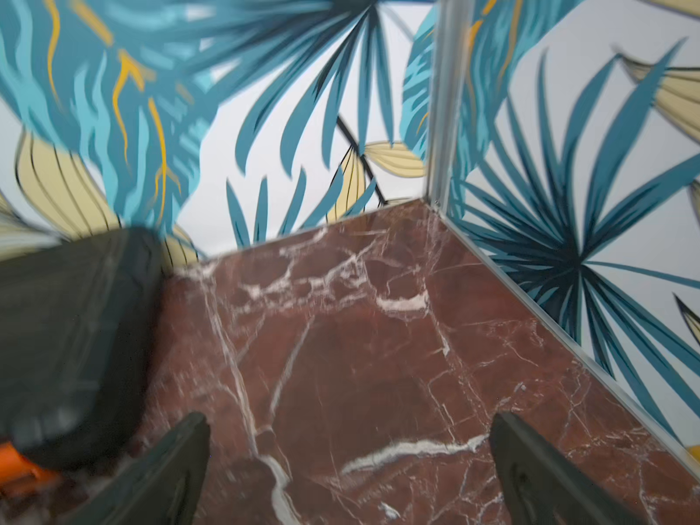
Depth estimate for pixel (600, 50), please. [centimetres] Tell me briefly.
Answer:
Roughly 25.1 centimetres from the viewpoint.
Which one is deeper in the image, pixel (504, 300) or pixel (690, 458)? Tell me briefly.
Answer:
Looks like pixel (504, 300).
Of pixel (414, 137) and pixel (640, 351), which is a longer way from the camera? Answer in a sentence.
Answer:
My answer is pixel (414, 137).
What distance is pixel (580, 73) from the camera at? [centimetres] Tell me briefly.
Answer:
Roughly 27.2 centimetres.
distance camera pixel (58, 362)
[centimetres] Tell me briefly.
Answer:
Roughly 25.5 centimetres from the viewpoint.
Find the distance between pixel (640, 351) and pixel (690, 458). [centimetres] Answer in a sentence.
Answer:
I get 8.4 centimetres.
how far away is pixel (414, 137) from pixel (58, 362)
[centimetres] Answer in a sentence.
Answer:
They're about 51.5 centimetres apart.
